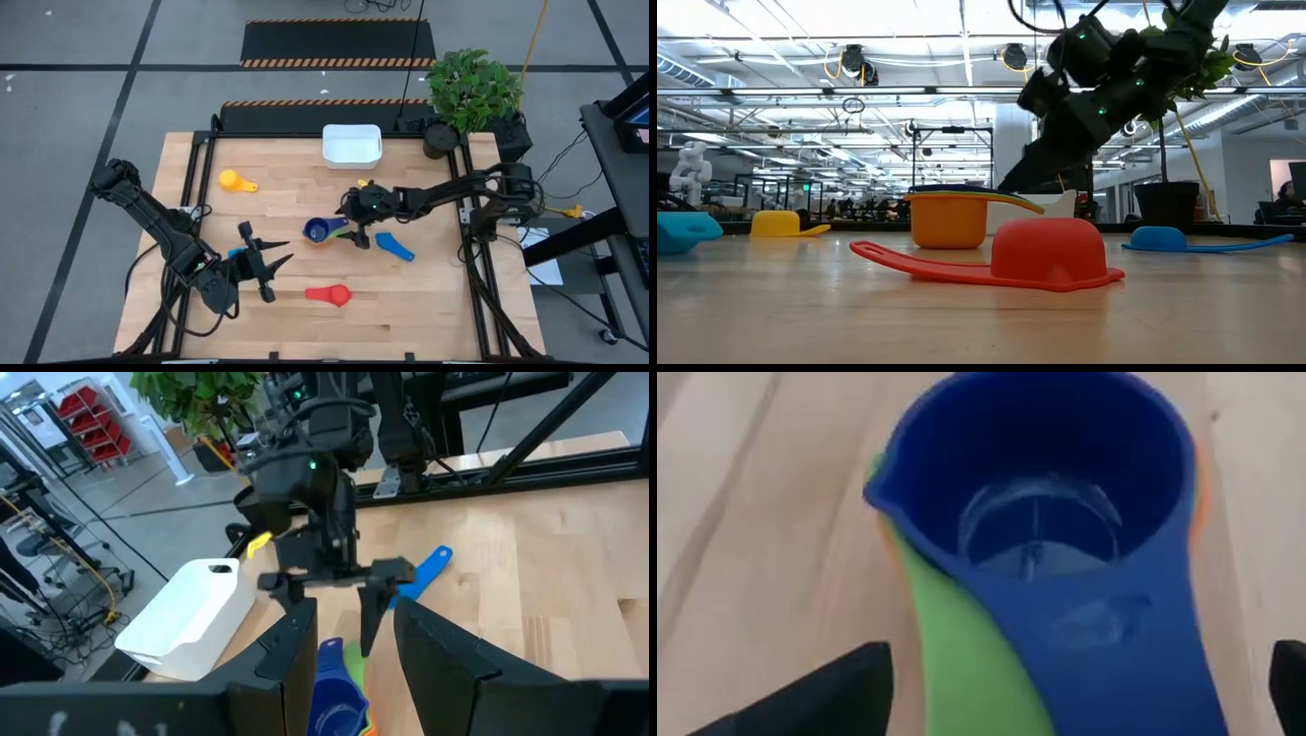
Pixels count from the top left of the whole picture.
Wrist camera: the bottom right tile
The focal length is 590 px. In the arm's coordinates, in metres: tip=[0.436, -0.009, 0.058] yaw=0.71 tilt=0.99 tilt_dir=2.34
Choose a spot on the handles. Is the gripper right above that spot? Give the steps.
Handles: at (1110, 724)
Spot straight below the gripper: (1079, 676)
Error right in the picture ≈ 0.005 m
Error up in the picture ≈ -0.010 m
Picture right, in the arm's axes = (cos(yaw), sin(yaw)) = (cos(0.71), sin(0.71)) = (0.758, 0.652)
Picture up, in the arm's axes = (-sin(yaw), cos(yaw)) = (-0.652, 0.758)
Move = error right × picture right + error up × picture up = 0.005 × (0.758, 0.652) + (-0.010) × (-0.652, 0.758) = (0.010, -0.004) m
Goal = tip + move = (0.436, -0.009) + (0.010, -0.004) = (0.446, -0.013) m
Length of the move = √(0.010² + (-0.004)²) = 0.011 m
Lined up (within 0.02 m)? 0.011 < 0.02, so yes
